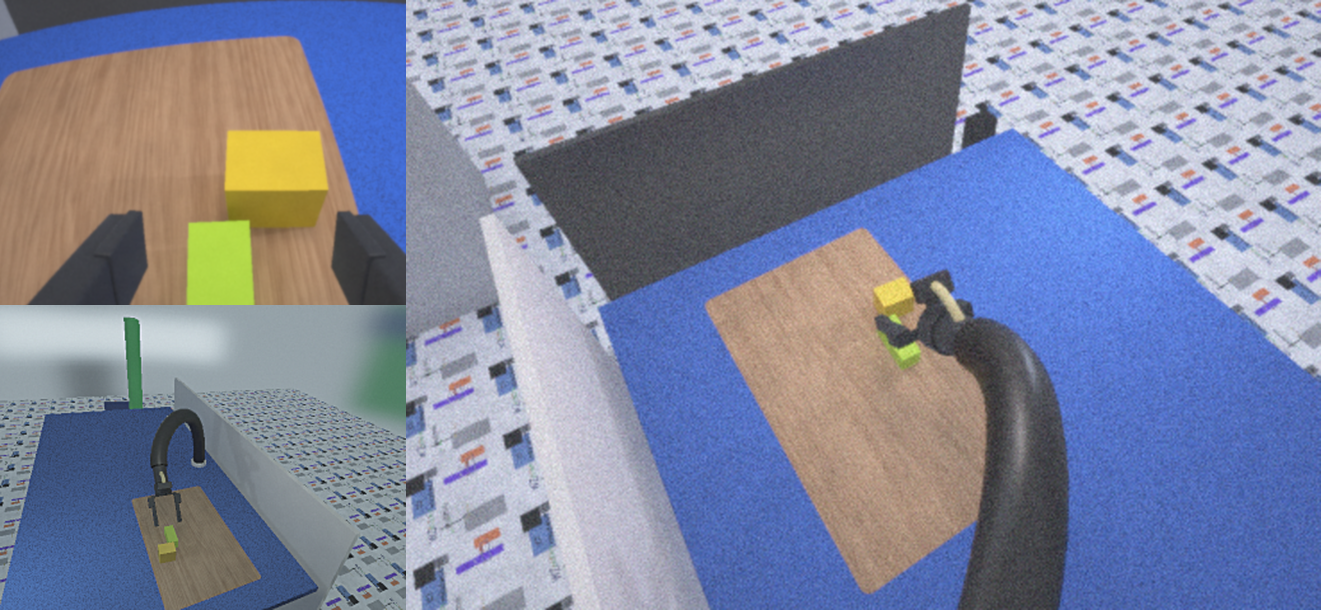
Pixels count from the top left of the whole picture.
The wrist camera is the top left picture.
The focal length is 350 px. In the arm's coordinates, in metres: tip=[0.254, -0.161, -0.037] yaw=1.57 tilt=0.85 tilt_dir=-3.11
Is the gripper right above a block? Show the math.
Block: at (220, 299)
Where the gripper would land if lowered straight down: (242, 282)
Gap right in the picture ≈ -0.011 m
Gap up in the picture ≈ -0.009 m
Picture right, in the arm's axes = (cos(yaw), sin(yaw)) = (cos(1.57), sin(1.57)) = (0.001, 1.000)
Picture up, in the arm's axes = (-sin(yaw), cos(yaw)) = (-1.000, 0.001)
Move = gap right × picture right + gap up × picture up = -0.011 × (0.001, 1.000) + (-0.009) × (-1.000, 0.001) = (0.009, -0.011) m
Goal = tip + move = (0.254, -0.161) + (0.009, -0.011) = (0.263, -0.172) m
Length of the move = √(0.009² + (-0.011)²) = 0.014 m
Lined up (within 0.02 m)? 0.014 < 0.02, so yes
